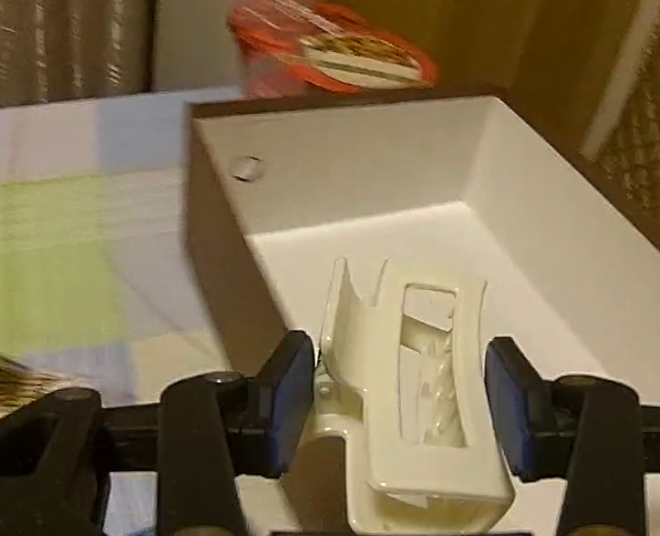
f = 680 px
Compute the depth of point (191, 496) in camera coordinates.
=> It's 7.4 cm away.
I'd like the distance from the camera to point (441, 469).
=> Somewhere near 13.2 cm.
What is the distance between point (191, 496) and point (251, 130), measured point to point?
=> Around 37.8 cm.
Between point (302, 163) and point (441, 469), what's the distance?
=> 35.9 cm or so.
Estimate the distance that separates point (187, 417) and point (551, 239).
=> 42.4 cm
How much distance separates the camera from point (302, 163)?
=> The depth is 47.0 cm.
